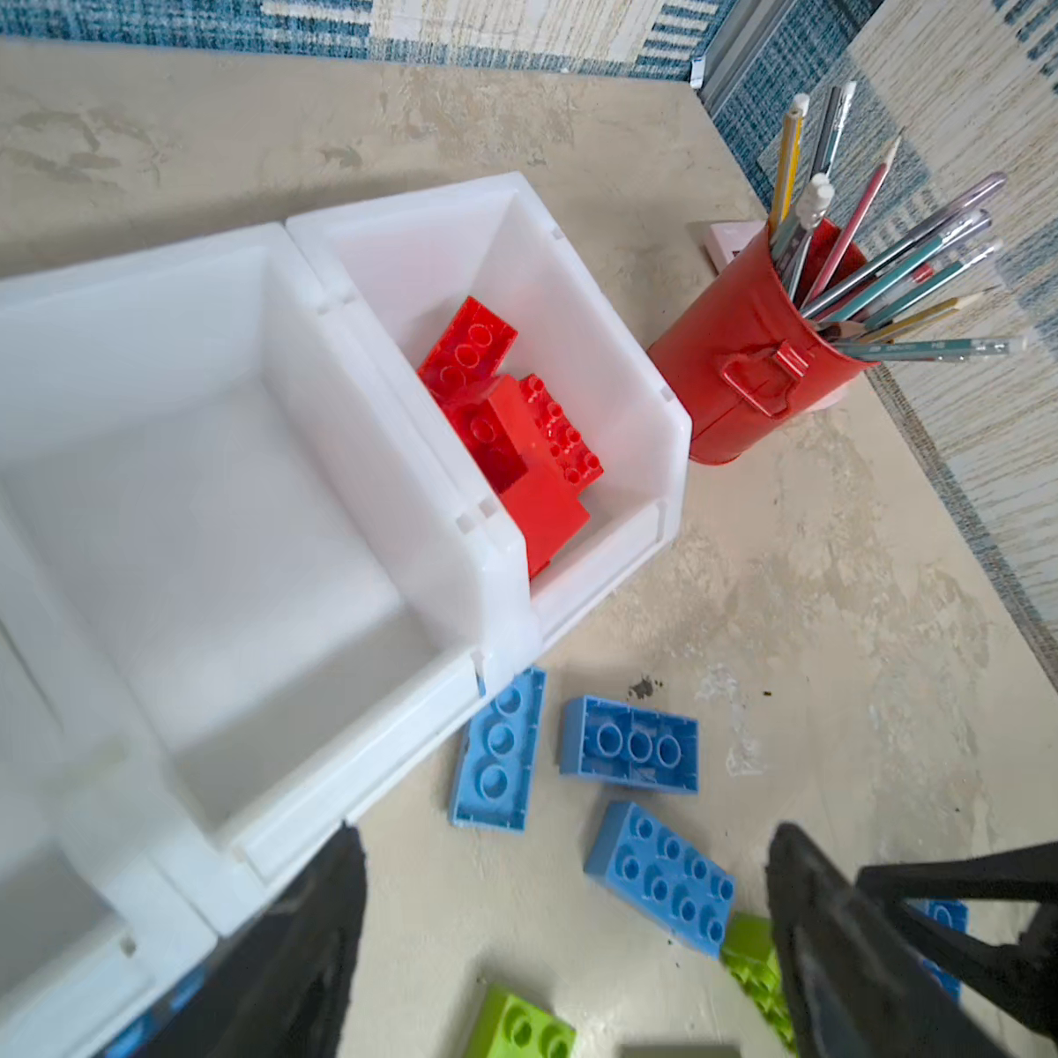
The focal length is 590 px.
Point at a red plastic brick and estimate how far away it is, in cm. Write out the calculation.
Pixel: (577, 457)
Opposite edges: (520, 382), (590, 482)
Span in pixels = √((590 − 520)² + (482 − 382)²) = 122 px
Physical span ≈ 6.1 cm
Distance from the camera = focal length × physical span / span in pixels = 590 × 6.1 / 122 = 29.5 cm
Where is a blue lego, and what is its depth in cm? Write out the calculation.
Pixel: (642, 861)
Opposite edges: (600, 831), (727, 920)
Span in pixels = √((727 − 600)² + (920 − 831)²) = 155 px
Physical span ≈ 6.7 cm
Distance from the camera = focal length × physical span / span in pixels = 590 × 6.7 / 155 = 25.5 cm
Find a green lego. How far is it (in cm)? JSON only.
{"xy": [531, 1023], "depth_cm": 21.3}
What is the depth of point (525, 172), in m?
0.409
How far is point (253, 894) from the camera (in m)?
0.179
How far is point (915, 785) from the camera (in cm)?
37.5
